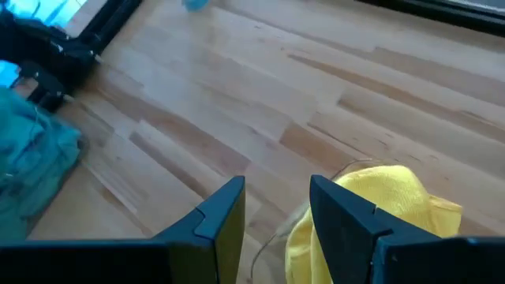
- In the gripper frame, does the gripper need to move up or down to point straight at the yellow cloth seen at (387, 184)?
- down
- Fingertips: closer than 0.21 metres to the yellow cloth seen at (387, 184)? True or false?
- true
